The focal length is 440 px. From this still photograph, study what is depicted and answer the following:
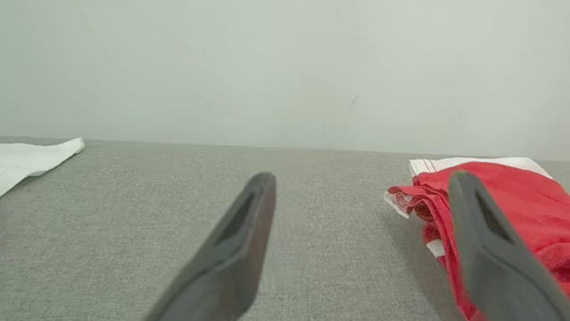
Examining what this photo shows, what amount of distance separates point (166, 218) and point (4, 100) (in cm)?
46.0

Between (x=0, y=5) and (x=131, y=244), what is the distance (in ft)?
1.553

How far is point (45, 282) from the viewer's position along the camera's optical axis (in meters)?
0.269

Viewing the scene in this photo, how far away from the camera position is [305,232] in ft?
1.051

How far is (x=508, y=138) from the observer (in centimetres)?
72.3

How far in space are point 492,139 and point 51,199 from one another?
2.136 ft

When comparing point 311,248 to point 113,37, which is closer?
point 311,248

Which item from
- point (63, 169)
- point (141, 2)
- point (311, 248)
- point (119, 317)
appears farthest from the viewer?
point (141, 2)

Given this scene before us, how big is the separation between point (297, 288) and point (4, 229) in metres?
0.194

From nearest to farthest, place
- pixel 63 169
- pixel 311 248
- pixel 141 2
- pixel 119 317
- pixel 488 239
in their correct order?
pixel 488 239 → pixel 119 317 → pixel 311 248 → pixel 63 169 → pixel 141 2

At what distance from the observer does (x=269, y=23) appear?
0.626 m

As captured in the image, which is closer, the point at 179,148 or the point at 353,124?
the point at 179,148

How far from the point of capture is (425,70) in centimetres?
66.4

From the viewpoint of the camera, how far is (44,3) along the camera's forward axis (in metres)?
0.607

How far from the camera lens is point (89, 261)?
0.286 meters

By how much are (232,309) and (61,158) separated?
1.236 feet

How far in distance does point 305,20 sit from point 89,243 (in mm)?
438

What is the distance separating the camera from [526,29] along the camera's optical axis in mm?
642

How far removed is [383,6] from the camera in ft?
2.038

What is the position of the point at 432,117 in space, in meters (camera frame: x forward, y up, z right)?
(0.700, 0.070, 0.245)

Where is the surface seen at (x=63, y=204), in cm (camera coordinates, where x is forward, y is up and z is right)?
(34.3, -3.1, -15.6)

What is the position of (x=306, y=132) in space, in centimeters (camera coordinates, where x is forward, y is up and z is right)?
(70.0, 4.4, 3.6)

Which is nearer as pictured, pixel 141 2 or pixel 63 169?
pixel 63 169
